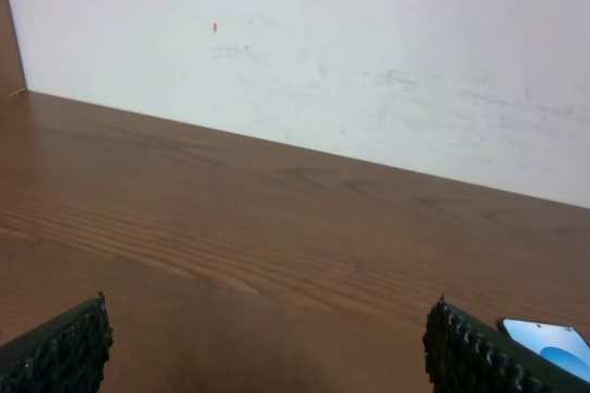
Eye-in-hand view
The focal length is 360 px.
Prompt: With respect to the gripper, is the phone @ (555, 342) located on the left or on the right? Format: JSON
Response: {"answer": "right"}

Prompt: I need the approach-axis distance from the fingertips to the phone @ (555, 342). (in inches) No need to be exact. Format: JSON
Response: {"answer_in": 6}

